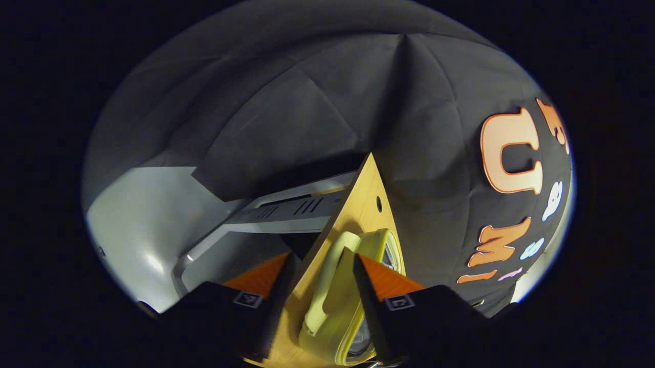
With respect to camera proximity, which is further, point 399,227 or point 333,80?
point 399,227

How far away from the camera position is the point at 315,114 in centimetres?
47.3

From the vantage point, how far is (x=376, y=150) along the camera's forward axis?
1.857 ft

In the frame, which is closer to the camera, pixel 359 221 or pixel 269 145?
pixel 359 221

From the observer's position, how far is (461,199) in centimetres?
43.1

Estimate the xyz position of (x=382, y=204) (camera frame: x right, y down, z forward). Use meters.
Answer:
(0.187, 0.066, 0.525)

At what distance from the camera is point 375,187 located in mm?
507

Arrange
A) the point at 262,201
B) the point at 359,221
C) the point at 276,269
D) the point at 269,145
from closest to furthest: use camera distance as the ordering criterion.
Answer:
the point at 276,269 < the point at 359,221 < the point at 269,145 < the point at 262,201

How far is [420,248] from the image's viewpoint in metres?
0.572

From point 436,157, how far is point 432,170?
6.3cm

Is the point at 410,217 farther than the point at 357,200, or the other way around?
the point at 410,217

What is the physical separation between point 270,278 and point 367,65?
1.742 feet

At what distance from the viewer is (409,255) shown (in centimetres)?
61.5

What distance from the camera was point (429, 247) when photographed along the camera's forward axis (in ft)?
1.794

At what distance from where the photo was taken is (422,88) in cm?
32.5

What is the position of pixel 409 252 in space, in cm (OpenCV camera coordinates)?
(36.9, 33.1, 60.9)

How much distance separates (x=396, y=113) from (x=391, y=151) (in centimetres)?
15.7

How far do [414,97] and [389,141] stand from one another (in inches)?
7.81

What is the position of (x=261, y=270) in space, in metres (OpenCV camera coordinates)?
(-0.044, 0.065, 0.092)

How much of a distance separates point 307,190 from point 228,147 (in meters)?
0.382

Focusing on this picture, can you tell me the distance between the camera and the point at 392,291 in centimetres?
7.0

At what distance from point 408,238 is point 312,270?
586 millimetres

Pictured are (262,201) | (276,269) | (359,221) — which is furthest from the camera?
(262,201)
